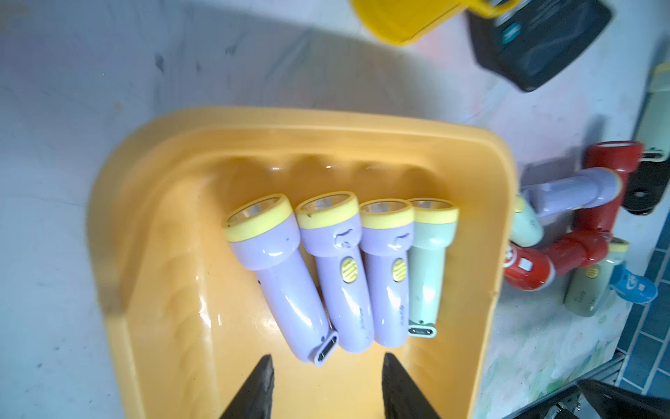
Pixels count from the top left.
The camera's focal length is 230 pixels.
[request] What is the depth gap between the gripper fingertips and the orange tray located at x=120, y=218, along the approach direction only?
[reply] About 0.02 m.
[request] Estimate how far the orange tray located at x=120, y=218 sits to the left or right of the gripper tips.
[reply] Left by 0.08 m.
